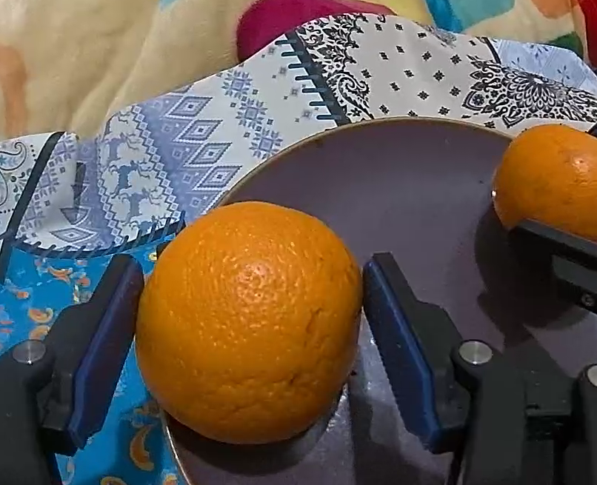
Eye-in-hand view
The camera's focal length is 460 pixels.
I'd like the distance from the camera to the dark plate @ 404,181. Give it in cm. About 18.8 centimeters from the camera.
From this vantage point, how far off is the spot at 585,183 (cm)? I'd say 12.8 centimeters.
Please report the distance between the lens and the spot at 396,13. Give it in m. I'd say 0.340 meters.
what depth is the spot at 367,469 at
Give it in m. It's about 0.137 meters away.
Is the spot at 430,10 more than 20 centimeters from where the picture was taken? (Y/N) Y
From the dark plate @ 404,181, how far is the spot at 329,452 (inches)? approx 4.4 inches
